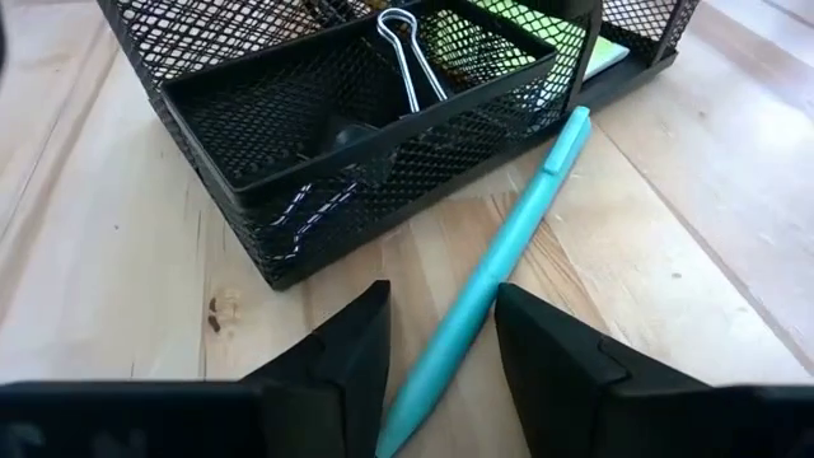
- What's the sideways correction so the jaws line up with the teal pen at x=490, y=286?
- right by 0.011 m
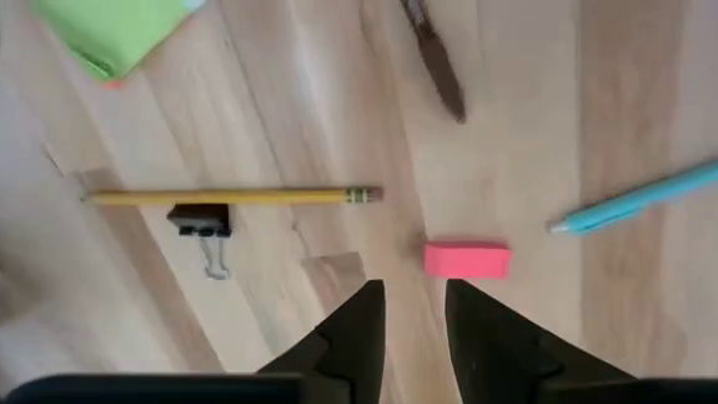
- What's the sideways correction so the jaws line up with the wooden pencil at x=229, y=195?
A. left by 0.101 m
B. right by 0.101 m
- A
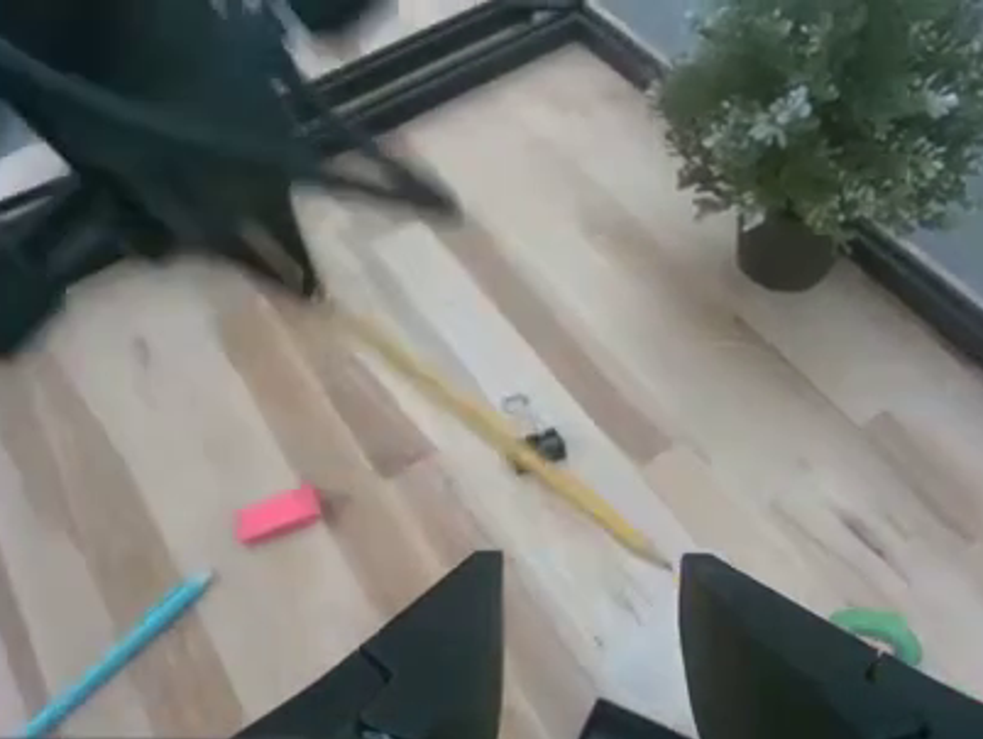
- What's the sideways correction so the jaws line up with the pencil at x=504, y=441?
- left by 0.020 m
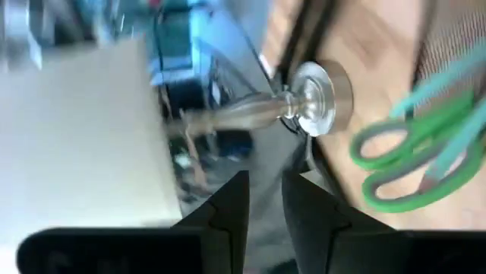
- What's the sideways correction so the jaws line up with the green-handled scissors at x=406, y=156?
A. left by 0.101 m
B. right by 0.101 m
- B
